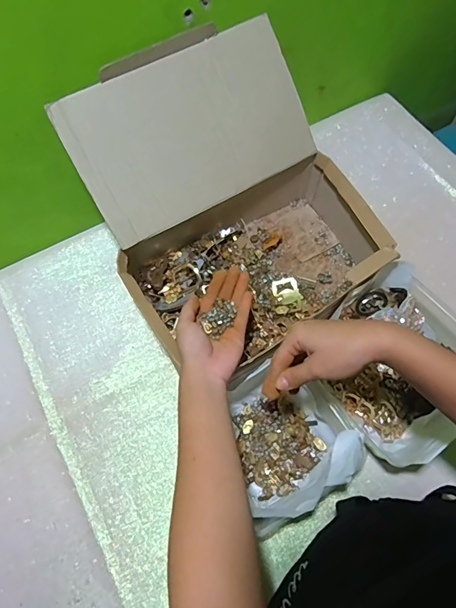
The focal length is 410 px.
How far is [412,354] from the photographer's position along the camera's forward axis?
347 millimetres

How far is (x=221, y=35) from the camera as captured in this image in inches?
21.11

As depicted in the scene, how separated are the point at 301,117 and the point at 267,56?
90 mm

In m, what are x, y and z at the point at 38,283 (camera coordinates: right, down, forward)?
(-0.300, -0.033, 0.656)

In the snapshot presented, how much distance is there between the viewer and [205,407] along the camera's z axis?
40.4 cm

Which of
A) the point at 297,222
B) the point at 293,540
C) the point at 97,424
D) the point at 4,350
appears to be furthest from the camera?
the point at 297,222

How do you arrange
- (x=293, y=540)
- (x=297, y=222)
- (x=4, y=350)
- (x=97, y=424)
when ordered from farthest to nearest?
(x=297, y=222) > (x=4, y=350) > (x=97, y=424) > (x=293, y=540)

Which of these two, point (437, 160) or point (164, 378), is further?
point (437, 160)

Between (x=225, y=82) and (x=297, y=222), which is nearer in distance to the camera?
(x=225, y=82)

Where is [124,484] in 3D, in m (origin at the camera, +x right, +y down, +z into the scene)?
(-0.129, 0.226, 0.521)

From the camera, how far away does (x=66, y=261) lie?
26.40 inches

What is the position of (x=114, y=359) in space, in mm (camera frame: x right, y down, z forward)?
(-163, 79, 597)

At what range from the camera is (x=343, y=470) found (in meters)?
0.433

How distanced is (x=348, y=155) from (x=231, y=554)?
2.231ft

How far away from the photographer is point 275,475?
1.661ft

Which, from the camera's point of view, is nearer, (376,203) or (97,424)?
(97,424)

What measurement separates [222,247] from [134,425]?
28.5 centimetres

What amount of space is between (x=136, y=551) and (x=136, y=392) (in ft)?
0.622

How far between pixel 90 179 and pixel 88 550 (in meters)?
0.450

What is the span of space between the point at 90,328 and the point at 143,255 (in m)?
0.143

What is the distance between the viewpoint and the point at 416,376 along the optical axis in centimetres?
35.2

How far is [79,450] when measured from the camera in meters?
0.539

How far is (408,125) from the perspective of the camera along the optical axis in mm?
752
